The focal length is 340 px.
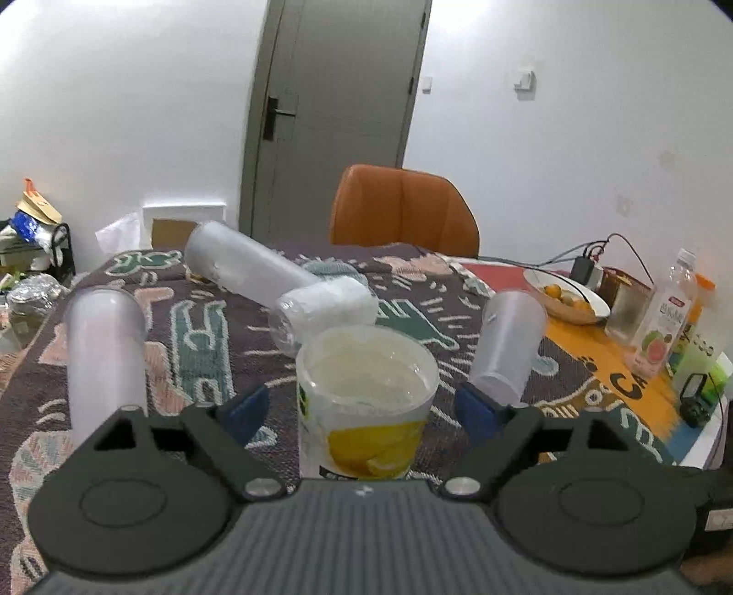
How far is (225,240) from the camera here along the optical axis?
40.2 cm

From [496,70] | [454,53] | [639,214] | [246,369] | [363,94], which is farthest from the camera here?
[363,94]

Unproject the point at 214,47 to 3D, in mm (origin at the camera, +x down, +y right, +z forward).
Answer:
(-1261, -721, 1179)

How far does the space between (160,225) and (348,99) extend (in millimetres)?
1176

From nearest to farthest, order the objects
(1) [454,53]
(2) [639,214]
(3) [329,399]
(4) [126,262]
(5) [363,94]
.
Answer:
(3) [329,399], (4) [126,262], (2) [639,214], (1) [454,53], (5) [363,94]

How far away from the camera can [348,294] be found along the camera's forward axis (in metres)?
0.35

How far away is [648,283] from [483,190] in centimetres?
78.5

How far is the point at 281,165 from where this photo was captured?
162.7cm

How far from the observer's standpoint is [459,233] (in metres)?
0.98

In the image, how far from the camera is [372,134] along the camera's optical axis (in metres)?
1.72

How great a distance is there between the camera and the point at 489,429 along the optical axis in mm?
115

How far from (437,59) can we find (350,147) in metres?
0.70

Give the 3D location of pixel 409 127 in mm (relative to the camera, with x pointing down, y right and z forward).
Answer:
(-1032, 265, 1755)

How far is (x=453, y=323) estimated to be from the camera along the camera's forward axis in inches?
18.14

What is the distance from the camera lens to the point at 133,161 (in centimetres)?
130.3

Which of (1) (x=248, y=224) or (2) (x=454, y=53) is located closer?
(2) (x=454, y=53)

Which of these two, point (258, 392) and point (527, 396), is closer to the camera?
point (258, 392)

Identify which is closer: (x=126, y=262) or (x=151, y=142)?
(x=126, y=262)

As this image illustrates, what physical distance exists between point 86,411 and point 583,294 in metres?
0.82

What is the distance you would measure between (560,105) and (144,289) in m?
1.25

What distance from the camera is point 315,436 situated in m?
0.14

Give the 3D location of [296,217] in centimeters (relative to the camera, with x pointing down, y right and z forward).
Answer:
(-48.5, -36.1, 179.2)

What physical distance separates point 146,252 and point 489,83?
1.39 m
